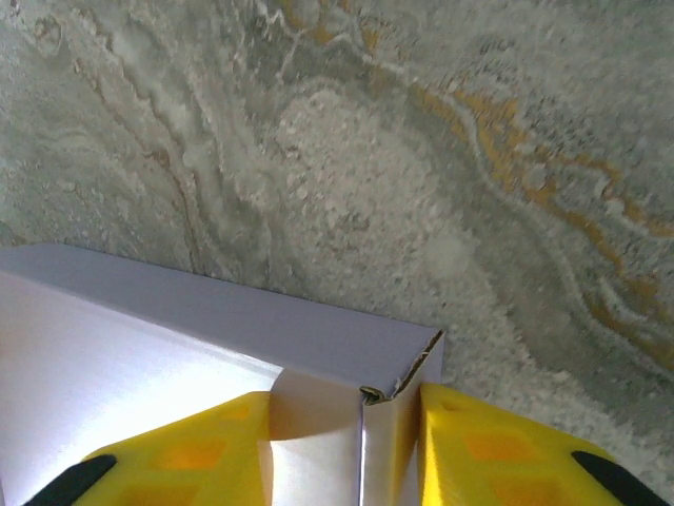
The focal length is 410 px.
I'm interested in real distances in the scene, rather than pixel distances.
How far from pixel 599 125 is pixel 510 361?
58 millimetres

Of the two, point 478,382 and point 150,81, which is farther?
point 150,81

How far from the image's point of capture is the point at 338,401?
0.09 meters

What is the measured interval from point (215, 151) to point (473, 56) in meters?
0.09

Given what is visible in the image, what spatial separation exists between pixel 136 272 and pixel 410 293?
107 mm

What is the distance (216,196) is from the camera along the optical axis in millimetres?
145

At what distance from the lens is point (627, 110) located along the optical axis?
0.274ft

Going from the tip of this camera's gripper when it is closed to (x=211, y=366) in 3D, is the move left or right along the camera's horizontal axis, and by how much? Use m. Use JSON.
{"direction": "left", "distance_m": 0.033}

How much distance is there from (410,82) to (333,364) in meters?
0.07

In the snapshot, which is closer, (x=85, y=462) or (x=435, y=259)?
(x=85, y=462)

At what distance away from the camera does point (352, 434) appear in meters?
0.08

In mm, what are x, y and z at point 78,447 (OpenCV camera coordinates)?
(-91, 68, 142)

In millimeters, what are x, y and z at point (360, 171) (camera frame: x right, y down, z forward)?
(6, -23, 116)

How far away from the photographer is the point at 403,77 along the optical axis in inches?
4.14

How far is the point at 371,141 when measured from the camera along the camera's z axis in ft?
0.37

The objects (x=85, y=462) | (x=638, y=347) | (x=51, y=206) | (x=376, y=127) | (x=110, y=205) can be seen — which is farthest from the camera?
(x=51, y=206)

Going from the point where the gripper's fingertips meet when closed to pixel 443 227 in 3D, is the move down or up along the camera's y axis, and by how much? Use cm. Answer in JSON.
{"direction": "up", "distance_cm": 4.2}

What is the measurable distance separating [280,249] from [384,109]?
2.16 inches

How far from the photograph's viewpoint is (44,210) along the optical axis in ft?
0.68

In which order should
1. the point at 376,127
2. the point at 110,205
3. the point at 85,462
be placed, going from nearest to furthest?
the point at 85,462 < the point at 376,127 < the point at 110,205

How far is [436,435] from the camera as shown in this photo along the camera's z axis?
7.0 cm

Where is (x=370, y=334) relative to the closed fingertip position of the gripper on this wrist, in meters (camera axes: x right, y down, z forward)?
(0.007, -0.014, 0.015)

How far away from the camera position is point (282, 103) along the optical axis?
0.409ft

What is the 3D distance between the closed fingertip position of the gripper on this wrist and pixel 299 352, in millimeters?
16

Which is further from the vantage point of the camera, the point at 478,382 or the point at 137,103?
the point at 137,103

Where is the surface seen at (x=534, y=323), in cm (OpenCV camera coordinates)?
(4.8, 1.7, 10.0)

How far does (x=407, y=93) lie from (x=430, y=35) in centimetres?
1.4
